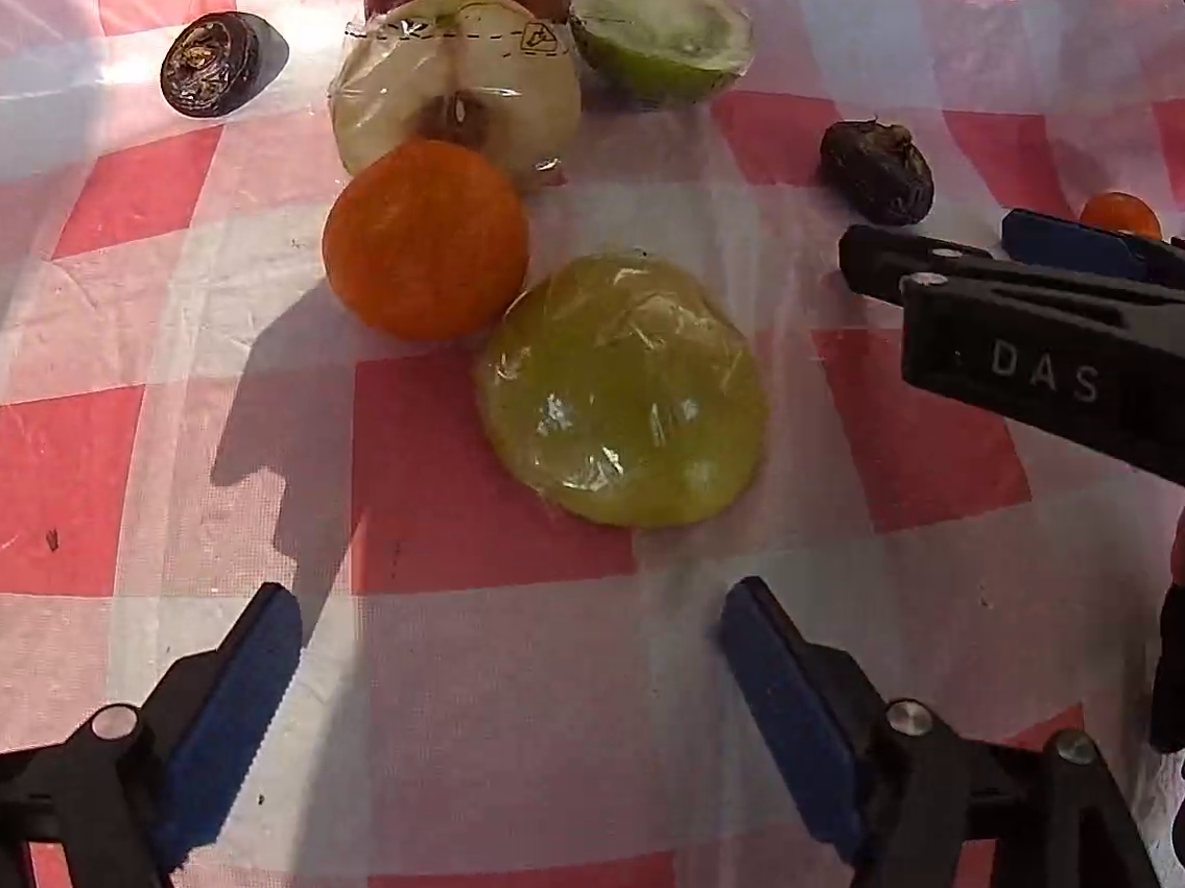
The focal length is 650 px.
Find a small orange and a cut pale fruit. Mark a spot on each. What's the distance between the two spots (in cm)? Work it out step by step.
Small orange: pixel (426, 235), depth ≈ 12.3 cm
Cut pale fruit: pixel (670, 42), depth ≈ 16.6 cm
Offset in the image plane ≈ 10.1 cm
Depth offset = 16.6 - 12.3 = 4.3 cm
Straight-line distance = √(offset in the image plane² + depth offset²) = √(10.1² + 4.3²) = 11.0 cm
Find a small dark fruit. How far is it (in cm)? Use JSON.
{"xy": [212, 61], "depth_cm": 18.1}
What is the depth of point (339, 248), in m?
0.129
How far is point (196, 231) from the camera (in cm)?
17.2
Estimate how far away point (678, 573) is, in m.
0.124
